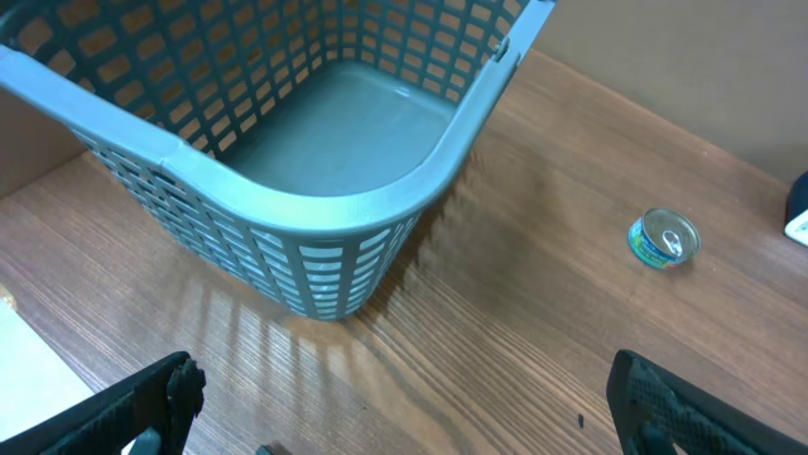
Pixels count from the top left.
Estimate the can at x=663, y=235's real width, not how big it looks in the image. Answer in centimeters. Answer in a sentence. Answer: That'd be about 7.1 cm.
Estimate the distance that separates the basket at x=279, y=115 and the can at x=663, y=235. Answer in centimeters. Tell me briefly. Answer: Roughly 50.6 cm.
